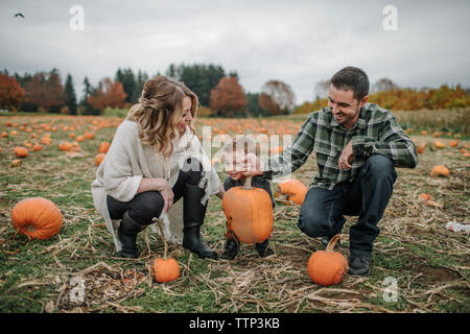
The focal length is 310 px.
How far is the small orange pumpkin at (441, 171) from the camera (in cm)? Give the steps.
Edge pixels: (430, 171), (450, 172)
Real span ≈ 33.5 cm
Span in the image = √((450 − 430)² + (172 − 171)²) = 20 px
Distance from the camera = focal length × real span / span in the image = 310 × 33.5 / 20 = 519.2 cm
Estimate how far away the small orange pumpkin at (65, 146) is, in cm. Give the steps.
Edge pixels: (58, 146), (73, 146)
Real span ≈ 33.2 cm
Span in the image = 73 − 58 = 15 px
Distance from the camera = focal length × real span / span in the image = 310 × 33.2 / 15 = 686.1 cm
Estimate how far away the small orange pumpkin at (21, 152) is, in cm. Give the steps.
Edge pixels: (13, 151), (28, 151)
Real span ≈ 29.6 cm
Span in the image = 28 − 13 = 15 px
Distance from the camera = focal length × real span / span in the image = 310 × 29.6 / 15 = 611.7 cm
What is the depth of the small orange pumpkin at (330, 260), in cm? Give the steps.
Edge pixels: (334, 235), (334, 284)
Real span ≈ 33.6 cm
Span in the image = 284 − 235 = 49 px
Distance from the camera = focal length × real span / span in the image = 310 × 33.6 / 49 = 212.6 cm
